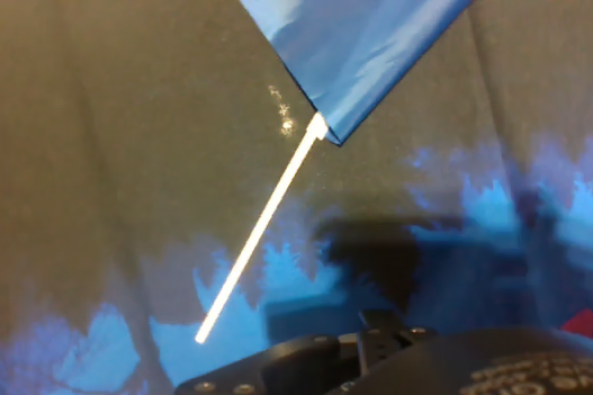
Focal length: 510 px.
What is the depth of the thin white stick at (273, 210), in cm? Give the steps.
Actual span ~ 15.4 cm
Edge pixels: (202, 343), (323, 118)
Span in pixels = sqrt((323 - 202)**2 + (343 - 118)**2) = 255 px
Depth = focal length * actual span / span in pixels = 510 * 15.4 / 255 = 30.8 cm
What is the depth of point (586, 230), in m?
0.295
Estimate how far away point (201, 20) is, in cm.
29.6
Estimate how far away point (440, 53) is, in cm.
29.1
